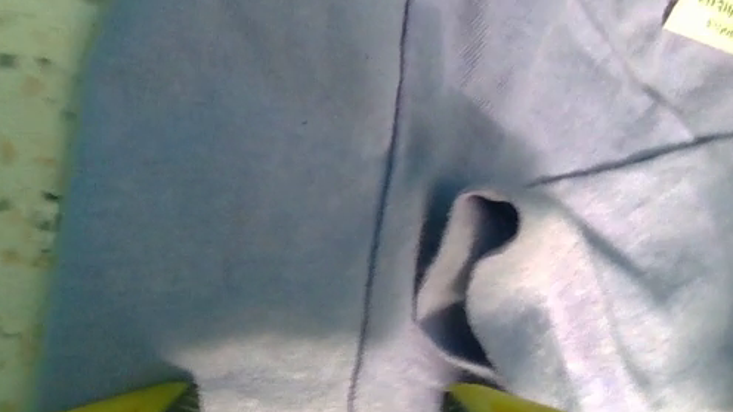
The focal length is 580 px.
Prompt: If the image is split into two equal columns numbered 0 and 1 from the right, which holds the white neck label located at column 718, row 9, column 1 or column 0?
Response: column 0

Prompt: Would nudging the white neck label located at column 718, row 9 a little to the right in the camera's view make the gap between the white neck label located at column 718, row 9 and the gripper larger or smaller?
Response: larger

